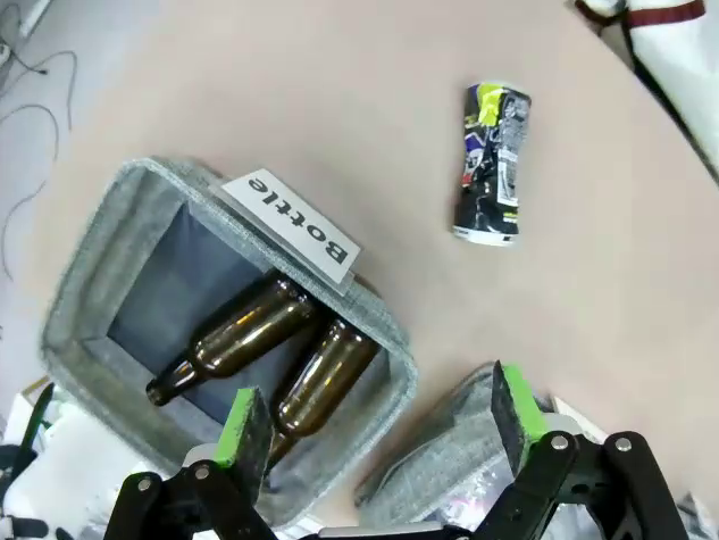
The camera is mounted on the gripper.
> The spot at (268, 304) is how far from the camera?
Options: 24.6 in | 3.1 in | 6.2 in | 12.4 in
12.4 in
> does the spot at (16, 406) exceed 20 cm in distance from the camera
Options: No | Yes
Yes
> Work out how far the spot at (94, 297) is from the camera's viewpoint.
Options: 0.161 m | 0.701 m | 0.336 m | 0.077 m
0.336 m
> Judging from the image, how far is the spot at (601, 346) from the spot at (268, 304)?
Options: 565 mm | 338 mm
338 mm
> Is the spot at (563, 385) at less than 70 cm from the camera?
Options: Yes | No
Yes
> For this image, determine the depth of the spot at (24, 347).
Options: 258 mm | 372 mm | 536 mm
372 mm
